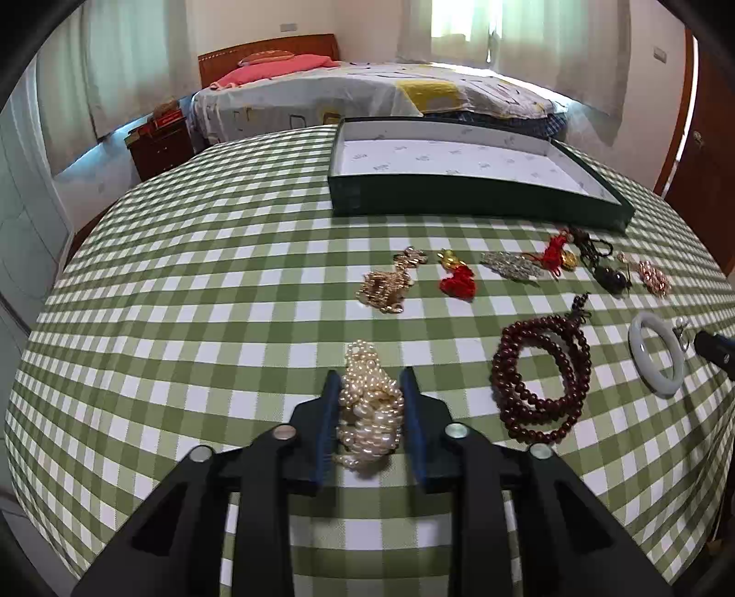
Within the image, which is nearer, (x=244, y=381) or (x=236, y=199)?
(x=244, y=381)

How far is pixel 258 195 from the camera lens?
0.250 meters

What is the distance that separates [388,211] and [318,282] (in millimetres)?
87

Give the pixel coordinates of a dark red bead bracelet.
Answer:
(540, 377)

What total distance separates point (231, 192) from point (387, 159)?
17.8cm

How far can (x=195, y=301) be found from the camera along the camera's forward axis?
0.164 m

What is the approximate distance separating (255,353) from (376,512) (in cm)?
9.9

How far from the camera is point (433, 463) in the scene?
0.066 metres

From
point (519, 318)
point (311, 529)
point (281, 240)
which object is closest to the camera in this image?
point (311, 529)

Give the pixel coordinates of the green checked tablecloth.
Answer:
(207, 276)

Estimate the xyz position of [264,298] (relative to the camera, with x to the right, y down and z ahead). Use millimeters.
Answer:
(-65, -6, 163)

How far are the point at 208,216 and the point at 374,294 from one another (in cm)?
19.2

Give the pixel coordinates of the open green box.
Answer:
(460, 175)

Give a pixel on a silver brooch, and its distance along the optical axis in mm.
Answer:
(510, 264), 174 mm

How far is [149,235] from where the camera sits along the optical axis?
22.5cm

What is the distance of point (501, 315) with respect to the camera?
15.2 centimetres

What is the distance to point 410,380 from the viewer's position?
10.6 centimetres

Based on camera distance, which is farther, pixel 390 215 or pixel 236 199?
pixel 236 199

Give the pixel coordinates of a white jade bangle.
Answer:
(655, 356)

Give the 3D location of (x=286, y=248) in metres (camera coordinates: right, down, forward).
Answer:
(-0.061, -0.044, 0.193)

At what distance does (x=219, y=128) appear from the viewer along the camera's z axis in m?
1.196

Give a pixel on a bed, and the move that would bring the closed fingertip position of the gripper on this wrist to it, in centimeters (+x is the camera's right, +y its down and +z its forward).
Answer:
[368,92], offset (-0.7, -52.8, 37.2)

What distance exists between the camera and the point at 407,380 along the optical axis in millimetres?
107
